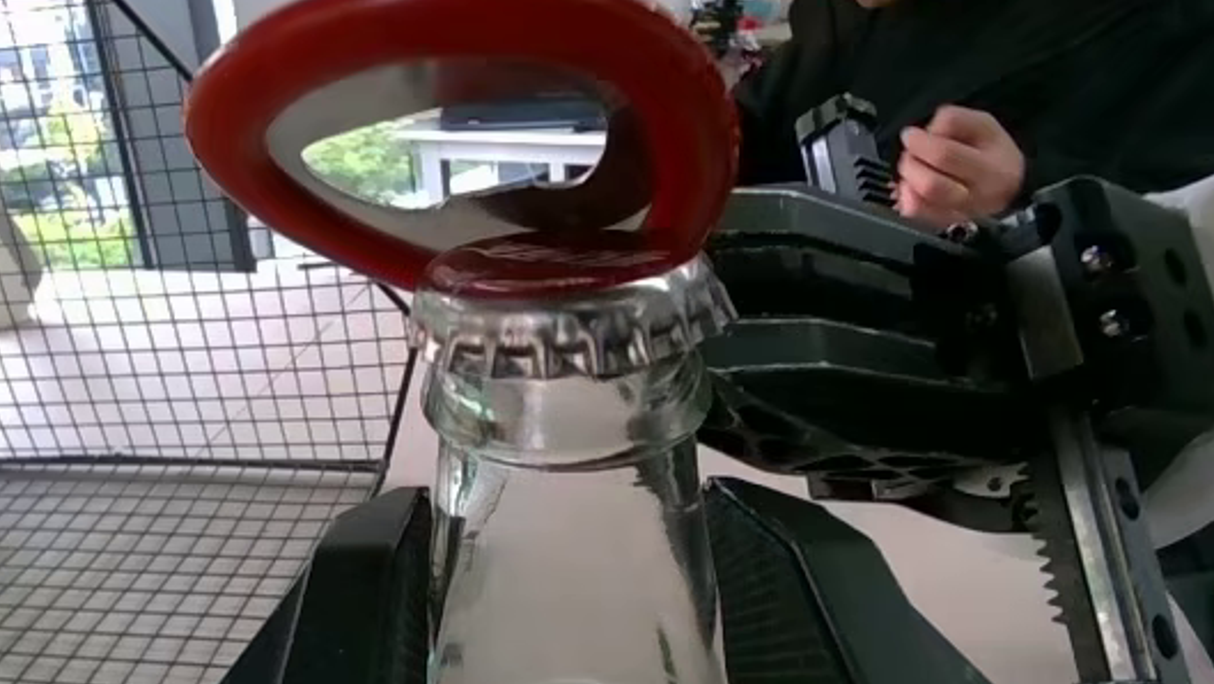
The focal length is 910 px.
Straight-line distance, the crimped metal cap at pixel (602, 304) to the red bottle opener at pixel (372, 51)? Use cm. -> Roughly 3.1 cm in a straight line.
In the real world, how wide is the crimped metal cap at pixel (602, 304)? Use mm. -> The crimped metal cap at pixel (602, 304): about 12 mm.
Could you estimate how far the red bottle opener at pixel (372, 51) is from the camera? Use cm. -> It's about 5.4 cm away.
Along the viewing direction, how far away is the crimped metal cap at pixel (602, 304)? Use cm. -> Looks like 7.7 cm.
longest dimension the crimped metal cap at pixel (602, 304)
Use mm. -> Estimated 31 mm.
